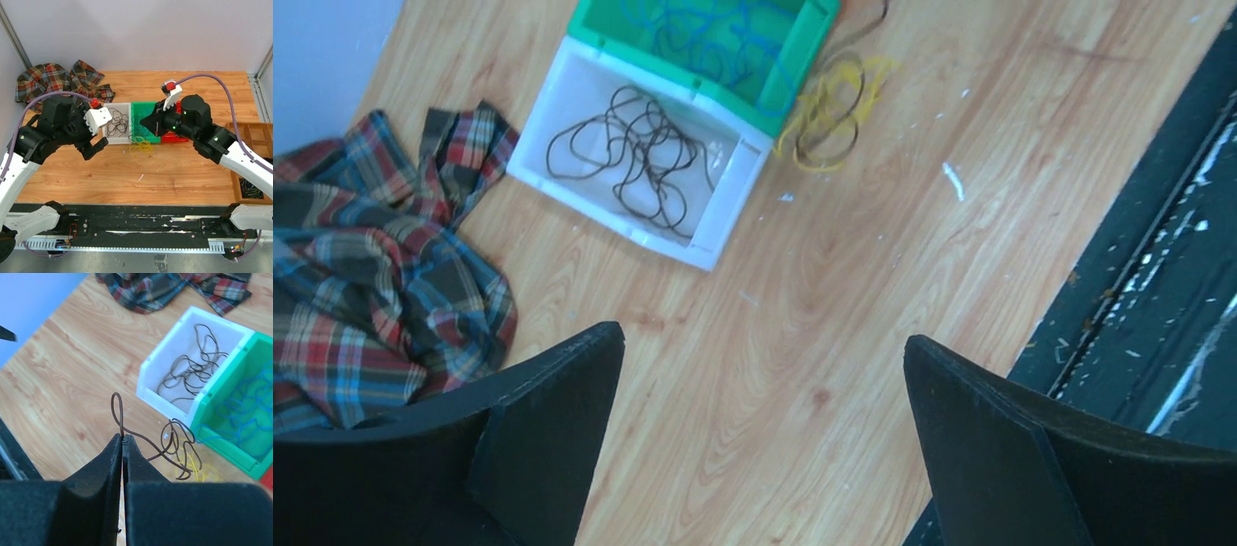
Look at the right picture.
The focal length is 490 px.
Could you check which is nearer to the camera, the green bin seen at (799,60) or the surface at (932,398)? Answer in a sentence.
Of the green bin seen at (799,60) and the surface at (932,398), the camera is closer to the surface at (932,398).
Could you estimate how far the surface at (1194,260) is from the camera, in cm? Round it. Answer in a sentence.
Relative to the camera, the surface at (1194,260) sits at a depth of 36 cm.
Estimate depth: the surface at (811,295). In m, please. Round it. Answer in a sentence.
Seen from the camera, the surface at (811,295) lies at a depth of 0.42 m.
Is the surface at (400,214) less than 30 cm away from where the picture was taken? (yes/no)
no
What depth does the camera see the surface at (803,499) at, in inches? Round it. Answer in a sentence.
The camera sees the surface at (803,499) at a depth of 16 in.
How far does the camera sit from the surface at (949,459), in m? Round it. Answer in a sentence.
Relative to the camera, the surface at (949,459) sits at a depth of 0.11 m.
